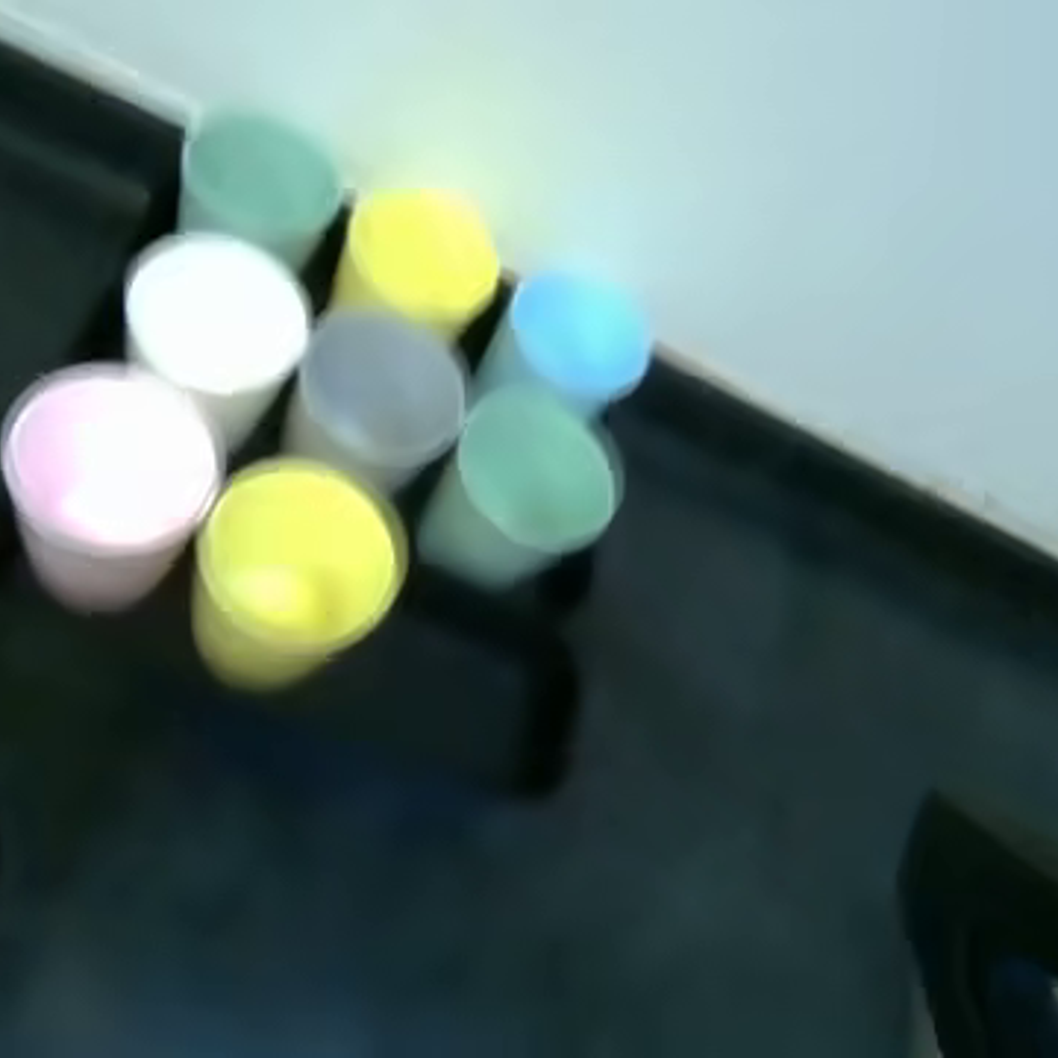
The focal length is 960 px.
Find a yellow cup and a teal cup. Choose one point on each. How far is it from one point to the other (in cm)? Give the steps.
Yellow cup: pixel (415, 268), depth ≈ 44.8 cm
Teal cup: pixel (521, 509), depth ≈ 41.2 cm
Difference in the image plane ≈ 12.3 cm
Depth difference = 44.8 - 41.2 = 3.6 cm
Distance = √(difference in the image plane² + depth difference²) = √(12.3² + 3.6²) = 12.8 cm
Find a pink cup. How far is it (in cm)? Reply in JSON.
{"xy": [110, 442], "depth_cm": 36.4}
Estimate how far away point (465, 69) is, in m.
0.431
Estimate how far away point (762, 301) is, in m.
0.495
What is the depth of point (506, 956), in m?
0.393
